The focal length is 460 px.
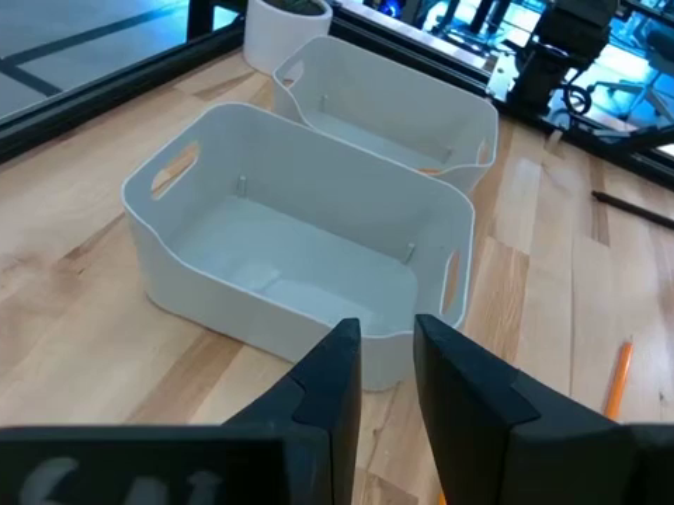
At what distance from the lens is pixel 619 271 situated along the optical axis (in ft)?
1.49

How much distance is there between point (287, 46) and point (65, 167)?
0.914ft

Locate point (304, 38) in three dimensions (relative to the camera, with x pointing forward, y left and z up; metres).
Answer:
(0.510, 0.037, 0.239)

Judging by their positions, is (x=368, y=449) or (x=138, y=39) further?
(x=138, y=39)

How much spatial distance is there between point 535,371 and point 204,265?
0.25 m

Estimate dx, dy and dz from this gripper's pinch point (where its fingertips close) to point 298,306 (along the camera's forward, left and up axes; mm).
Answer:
(206, 38, -17)

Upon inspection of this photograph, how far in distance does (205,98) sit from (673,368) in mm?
498

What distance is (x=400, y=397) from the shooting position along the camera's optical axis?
0.947ft

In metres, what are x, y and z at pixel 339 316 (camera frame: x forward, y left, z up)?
(0.320, -0.002, -0.045)

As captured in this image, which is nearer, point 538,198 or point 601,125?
point 538,198

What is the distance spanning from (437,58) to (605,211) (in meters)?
0.33

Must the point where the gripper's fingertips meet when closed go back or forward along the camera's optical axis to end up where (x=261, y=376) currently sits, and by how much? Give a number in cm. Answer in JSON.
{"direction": "forward", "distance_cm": 16.4}

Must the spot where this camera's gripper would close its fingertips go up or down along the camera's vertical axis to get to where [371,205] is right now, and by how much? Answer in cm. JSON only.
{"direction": "up", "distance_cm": 5.7}

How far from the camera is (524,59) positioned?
0.62m

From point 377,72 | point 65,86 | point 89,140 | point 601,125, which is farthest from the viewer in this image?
point 65,86

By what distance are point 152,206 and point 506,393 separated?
257 millimetres

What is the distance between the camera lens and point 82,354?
10.02 inches

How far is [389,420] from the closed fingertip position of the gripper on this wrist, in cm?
18.7

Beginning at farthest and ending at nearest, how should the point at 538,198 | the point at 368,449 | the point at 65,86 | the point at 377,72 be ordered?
the point at 65,86 > the point at 538,198 > the point at 377,72 > the point at 368,449

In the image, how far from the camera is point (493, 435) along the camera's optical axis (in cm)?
6.2

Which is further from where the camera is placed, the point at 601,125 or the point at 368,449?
the point at 601,125

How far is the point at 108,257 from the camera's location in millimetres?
303

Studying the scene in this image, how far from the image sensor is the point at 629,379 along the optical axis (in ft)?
1.16

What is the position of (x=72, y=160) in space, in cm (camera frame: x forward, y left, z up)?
(35.5, 20.6, 7.2)

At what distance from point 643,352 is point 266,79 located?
18.55 inches

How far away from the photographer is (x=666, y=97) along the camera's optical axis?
3.38 meters

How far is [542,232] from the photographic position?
1.524 feet
